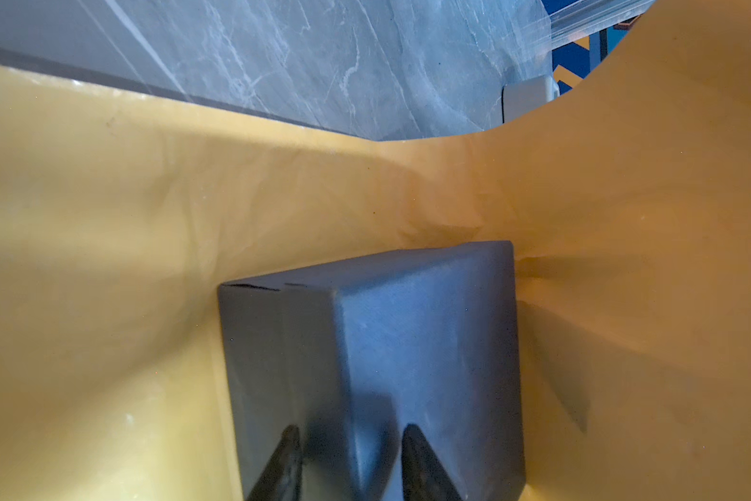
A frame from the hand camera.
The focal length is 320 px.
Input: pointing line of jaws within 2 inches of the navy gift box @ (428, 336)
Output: yes
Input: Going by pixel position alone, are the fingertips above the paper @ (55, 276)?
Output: no
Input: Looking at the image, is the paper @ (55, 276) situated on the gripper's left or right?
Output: left
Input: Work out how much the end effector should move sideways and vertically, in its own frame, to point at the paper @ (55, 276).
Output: 3.5 inches to the left, then 1.6 inches up
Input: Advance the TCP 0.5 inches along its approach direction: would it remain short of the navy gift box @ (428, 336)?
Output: yes
